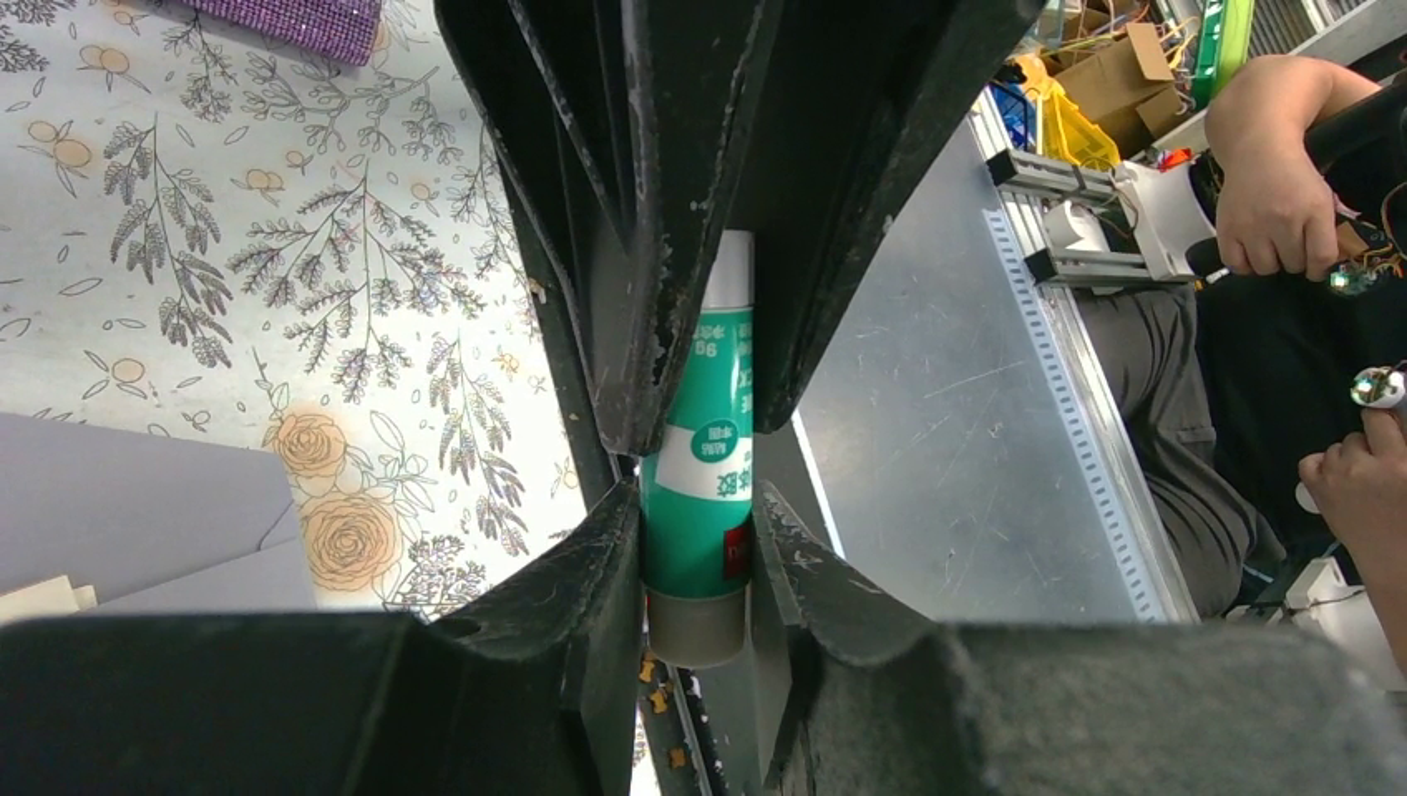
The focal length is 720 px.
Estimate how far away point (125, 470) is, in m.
0.25
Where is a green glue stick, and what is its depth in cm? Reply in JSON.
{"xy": [696, 476], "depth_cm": 11.5}
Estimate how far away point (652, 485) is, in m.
0.12
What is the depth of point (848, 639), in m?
0.07
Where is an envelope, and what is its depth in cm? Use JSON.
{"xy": [153, 514], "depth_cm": 24.8}
